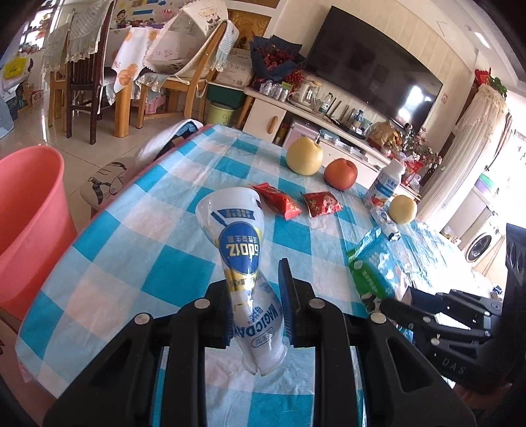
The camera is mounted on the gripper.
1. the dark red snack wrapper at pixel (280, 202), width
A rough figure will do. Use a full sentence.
In reality, the dark red snack wrapper at pixel (280, 202) is 0.03 meters wide.
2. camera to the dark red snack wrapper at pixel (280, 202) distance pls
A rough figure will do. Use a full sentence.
From the viewpoint of this photo, the dark red snack wrapper at pixel (280, 202) is 0.28 meters away.
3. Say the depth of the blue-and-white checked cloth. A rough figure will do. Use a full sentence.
Measured from the camera, the blue-and-white checked cloth is 0.17 meters away.
